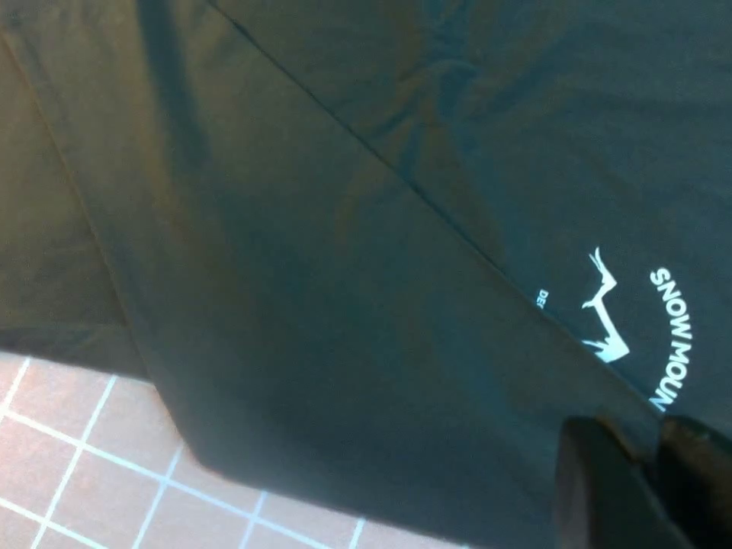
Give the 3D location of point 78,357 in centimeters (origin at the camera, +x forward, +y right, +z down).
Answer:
(36.8, -15.2, 4.4)

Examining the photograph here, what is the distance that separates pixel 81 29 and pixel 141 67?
0.170 ft

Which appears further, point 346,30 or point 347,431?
point 346,30

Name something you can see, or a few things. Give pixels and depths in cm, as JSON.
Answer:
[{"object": "logo", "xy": [665, 335], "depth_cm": 33.6}]

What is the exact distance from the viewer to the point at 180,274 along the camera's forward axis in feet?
1.229

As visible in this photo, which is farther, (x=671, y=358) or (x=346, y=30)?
(x=346, y=30)

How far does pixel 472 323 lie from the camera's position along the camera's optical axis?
1.144 feet

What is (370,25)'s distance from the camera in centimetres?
41.3

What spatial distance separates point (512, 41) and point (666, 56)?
8.4 cm

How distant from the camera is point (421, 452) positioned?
0.331 m

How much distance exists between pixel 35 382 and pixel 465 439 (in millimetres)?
226

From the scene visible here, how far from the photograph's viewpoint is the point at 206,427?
1.141ft

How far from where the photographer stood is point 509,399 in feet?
1.097

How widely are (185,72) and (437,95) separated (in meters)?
0.150

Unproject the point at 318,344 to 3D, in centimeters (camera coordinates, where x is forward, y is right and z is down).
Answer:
(35.4, -2.4, 3.6)

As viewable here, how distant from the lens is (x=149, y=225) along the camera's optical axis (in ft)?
1.267

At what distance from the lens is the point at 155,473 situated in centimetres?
34.4
